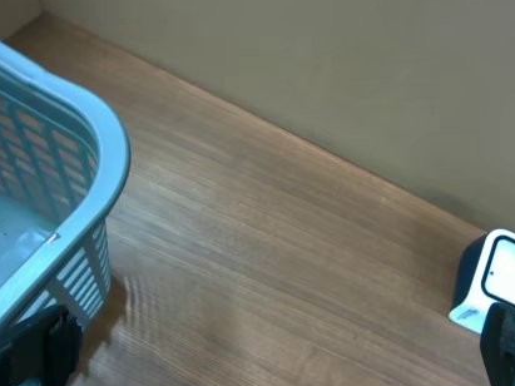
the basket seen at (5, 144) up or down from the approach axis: Down.
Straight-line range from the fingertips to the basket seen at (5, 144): 0.39m.
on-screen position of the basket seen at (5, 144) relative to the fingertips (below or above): Above.
